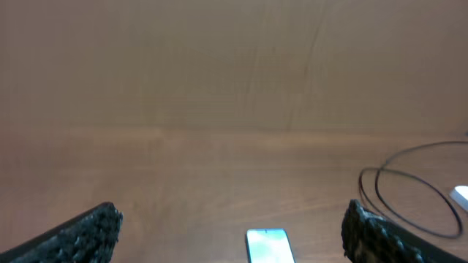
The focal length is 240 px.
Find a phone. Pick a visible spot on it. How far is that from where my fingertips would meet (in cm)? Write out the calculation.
Where the fingertips would meet: pixel (232, 216), depth ≈ 9.5 cm
Phone: pixel (268, 248), depth ≈ 40.9 cm
Forward = object depth - fingertip depth = 40.9 - 9.5 = 31.4 cm
Right of the fingertips ≈ 6.0 cm
Down from the fingertips ≈ 16.7 cm
Straight-line distance = √(forward² + right² + down²) = √(31.4² + 6.0² + 16.7²) = 36.1 cm
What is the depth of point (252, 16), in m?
0.54
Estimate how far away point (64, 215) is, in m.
0.42
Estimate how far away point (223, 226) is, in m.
0.44
